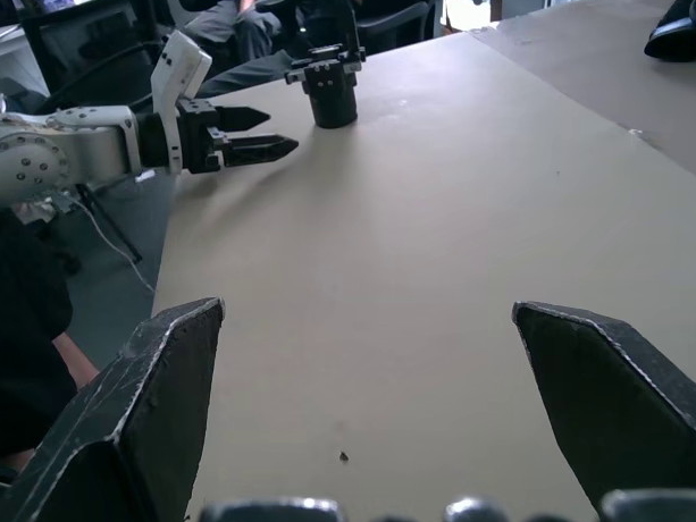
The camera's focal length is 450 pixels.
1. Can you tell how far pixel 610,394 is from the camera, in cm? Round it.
Approx. 7 centimetres
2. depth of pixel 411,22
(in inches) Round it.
Approx. 44 inches
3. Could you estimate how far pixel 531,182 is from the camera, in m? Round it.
Approx. 0.34 metres
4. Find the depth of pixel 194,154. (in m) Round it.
Approx. 0.41 metres
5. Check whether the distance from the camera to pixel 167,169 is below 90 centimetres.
Yes
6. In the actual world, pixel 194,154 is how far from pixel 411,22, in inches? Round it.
Approx. 36 inches
